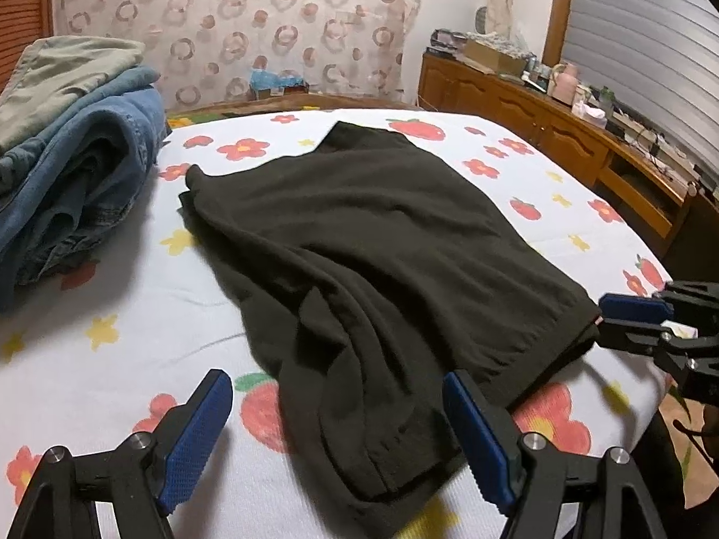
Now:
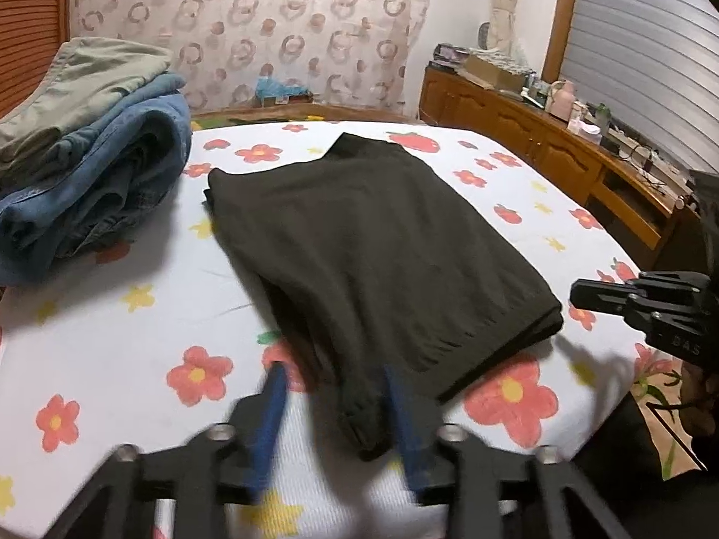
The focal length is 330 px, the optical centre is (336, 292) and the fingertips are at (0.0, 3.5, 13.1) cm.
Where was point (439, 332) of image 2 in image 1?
[465, 361]
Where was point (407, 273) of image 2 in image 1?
[421, 287]
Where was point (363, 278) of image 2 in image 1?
[367, 298]
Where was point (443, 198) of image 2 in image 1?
[456, 193]
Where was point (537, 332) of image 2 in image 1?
[570, 352]
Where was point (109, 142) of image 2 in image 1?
[52, 154]
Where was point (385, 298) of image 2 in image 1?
[394, 323]
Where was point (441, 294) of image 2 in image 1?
[463, 312]
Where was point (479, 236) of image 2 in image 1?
[501, 238]
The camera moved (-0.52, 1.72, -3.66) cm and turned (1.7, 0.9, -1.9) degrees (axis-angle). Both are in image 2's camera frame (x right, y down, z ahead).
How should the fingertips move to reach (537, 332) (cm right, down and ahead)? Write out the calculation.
In image 1: (570, 352)
Lens distortion: too large to triangulate
Depth ≈ 17.5 cm
Right of the camera ≈ 12.3 cm
Down from the camera ≈ 2.5 cm
Offset = (right, down, depth) - fingertips = (12.3, 2.5, 17.5) - (0.0, 3.5, 13.1) = (12.3, -1.0, 4.4) cm
Between the fingers? no
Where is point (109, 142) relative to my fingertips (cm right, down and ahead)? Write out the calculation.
In image 1: (52, 154)
Lens distortion: too large to triangulate
Depth ≈ 13.5 cm
Right of the camera ≈ -12.4 cm
Down from the camera ≈ -8.2 cm
Offset = (right, down, depth) - fingertips = (-12.4, -8.2, 13.5) - (0.0, 3.5, 13.1) = (-12.4, -11.7, 0.4) cm
Between the fingers? no
